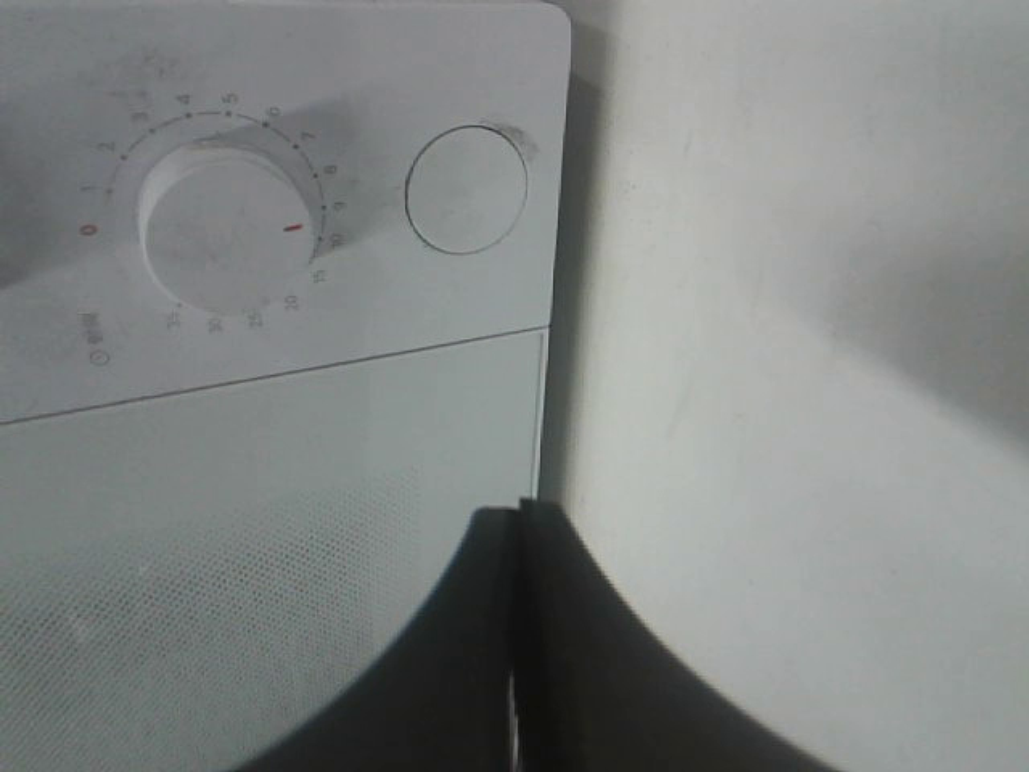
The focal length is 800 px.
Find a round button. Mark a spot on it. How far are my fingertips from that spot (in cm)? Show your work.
Where the fingertips would meet: at (516, 563), depth ≈ 12.0 cm
Round button: at (470, 177), depth ≈ 22.0 cm
Ahead = object depth − fingertip depth = 22.0 − 12.0 = 10.0 cm
Right of the fingertips ≈ -1.2 cm
Down from the fingertips ≈ -8.0 cm
Total distance = √(ahead² + right² + down²) = √(10.0² + (-1.2)² + (-8.0)²) = 12.9 cm
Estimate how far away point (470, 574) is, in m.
0.093
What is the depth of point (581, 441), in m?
0.282
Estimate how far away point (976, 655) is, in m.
0.146
